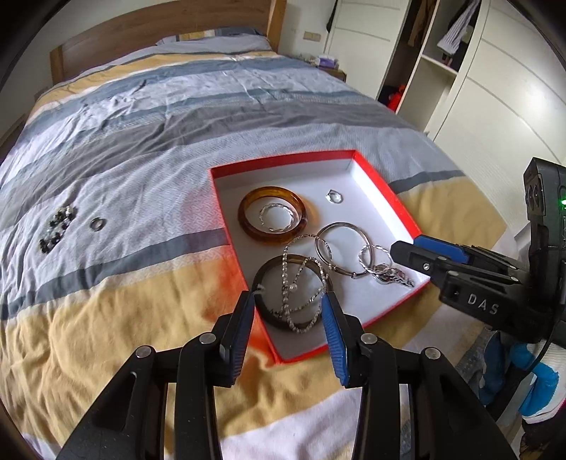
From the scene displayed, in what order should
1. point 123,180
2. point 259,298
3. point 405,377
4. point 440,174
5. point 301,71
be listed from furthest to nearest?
point 301,71, point 440,174, point 123,180, point 259,298, point 405,377

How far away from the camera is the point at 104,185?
23.1cm

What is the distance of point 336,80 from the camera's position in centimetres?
70.0

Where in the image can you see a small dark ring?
(98, 223)

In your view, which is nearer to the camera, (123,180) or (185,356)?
(185,356)

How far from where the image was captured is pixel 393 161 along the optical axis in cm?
35.6

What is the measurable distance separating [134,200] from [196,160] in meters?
0.11

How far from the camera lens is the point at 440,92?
1.09 metres

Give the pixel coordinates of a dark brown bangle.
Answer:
[263, 279]

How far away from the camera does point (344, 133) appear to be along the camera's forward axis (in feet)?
1.26

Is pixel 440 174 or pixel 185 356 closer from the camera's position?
pixel 185 356

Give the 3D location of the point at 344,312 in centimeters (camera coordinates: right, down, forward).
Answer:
(5.6, 6.9, 20.1)

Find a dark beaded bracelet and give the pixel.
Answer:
(56, 226)

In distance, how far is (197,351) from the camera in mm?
66

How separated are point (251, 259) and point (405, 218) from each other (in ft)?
0.62

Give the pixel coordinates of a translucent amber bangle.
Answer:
[247,226]

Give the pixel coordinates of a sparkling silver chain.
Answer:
(294, 286)

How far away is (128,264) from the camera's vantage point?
0.18 meters

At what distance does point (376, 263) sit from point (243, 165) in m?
0.19

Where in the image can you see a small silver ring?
(334, 196)

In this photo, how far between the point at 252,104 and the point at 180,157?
249 mm

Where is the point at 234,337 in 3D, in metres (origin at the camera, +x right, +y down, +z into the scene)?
(-0.021, 0.037, 0.077)

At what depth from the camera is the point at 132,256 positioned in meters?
0.19
